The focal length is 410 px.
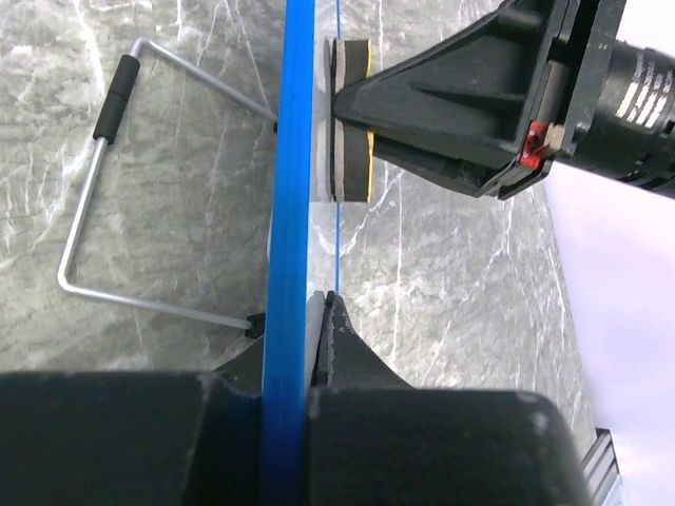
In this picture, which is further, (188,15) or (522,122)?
(188,15)

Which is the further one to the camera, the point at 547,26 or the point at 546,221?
the point at 546,221

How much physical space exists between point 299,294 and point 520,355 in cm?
51.4

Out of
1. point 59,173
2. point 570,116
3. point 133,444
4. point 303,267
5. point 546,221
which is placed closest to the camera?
point 133,444

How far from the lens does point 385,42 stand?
0.413 meters

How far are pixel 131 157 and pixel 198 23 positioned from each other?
0.110 m

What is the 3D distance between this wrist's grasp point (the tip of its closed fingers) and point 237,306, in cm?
12.5

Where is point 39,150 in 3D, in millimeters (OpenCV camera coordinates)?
(-146, -52, 200)

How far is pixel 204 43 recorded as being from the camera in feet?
0.893

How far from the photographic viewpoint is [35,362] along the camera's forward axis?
0.613ft

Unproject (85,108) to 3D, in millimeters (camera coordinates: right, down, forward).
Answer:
(-133, -79, 218)

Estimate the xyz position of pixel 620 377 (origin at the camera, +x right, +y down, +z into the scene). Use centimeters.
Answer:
(45.3, 19.5, 65.0)

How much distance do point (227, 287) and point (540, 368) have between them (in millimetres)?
461

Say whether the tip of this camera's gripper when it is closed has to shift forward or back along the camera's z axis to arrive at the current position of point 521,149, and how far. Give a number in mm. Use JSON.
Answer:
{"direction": "forward", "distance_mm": 22}

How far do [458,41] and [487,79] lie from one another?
21mm

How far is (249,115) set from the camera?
0.288 metres

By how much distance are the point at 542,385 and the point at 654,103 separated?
458mm

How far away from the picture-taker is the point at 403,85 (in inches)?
7.04

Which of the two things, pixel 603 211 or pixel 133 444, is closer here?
pixel 133 444

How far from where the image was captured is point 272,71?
308 mm

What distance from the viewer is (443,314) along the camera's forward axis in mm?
409

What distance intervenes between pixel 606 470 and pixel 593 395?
4.42 inches

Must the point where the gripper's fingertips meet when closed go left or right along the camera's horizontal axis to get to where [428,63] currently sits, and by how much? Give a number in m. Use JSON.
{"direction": "right", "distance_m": 0.047}

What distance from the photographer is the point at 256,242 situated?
0.908 ft

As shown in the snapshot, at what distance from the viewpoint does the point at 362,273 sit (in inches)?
13.40

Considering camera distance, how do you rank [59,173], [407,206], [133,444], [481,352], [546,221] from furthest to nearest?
[546,221]
[481,352]
[407,206]
[59,173]
[133,444]

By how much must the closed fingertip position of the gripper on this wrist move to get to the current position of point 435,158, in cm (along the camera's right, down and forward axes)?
(5.5, -6.6, 5.7)
